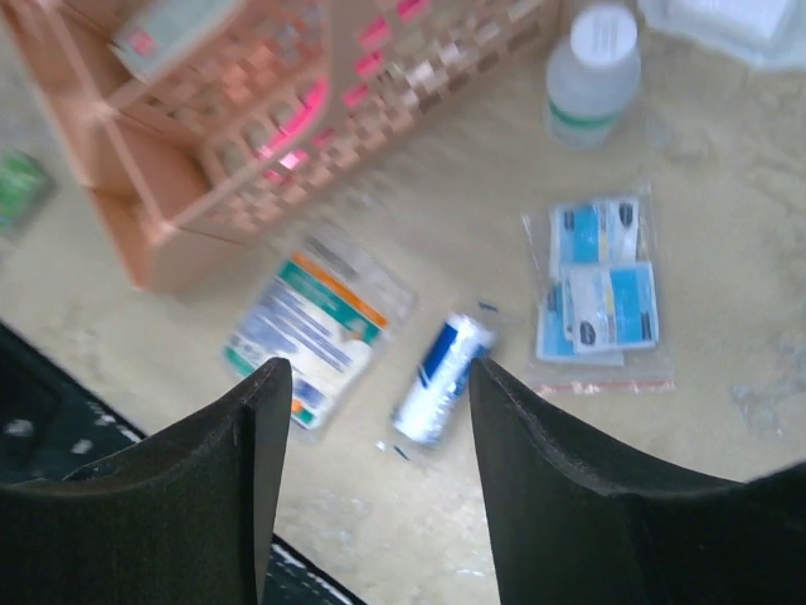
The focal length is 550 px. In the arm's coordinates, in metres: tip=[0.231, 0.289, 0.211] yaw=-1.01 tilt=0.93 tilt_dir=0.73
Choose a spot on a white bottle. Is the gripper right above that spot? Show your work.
White bottle: at (596, 62)
Going straight down, the gripper lands at: (449, 340)
Offset right in the picture ≈ 0.074 m
Offset up in the picture ≈ 0.129 m
Picture right, in the arm's axes = (cos(yaw), sin(yaw)) = (cos(-1.01), sin(-1.01)) = (0.532, -0.847)
Picture up, in the arm's axes = (-sin(yaw), cos(yaw)) = (0.847, 0.532)
Move = offset right * picture right + offset up * picture up = 0.074 * (0.532, -0.847) + 0.129 * (0.847, 0.532) = (0.149, 0.006) m
New position = tip + move = (0.231, 0.289) + (0.149, 0.006) = (0.380, 0.295) m
Length of the move = sqrt(0.149^2 + 0.006^2) = 0.149 m
Lined up (within 0.02 m)? 0.149 >= 0.02, so no
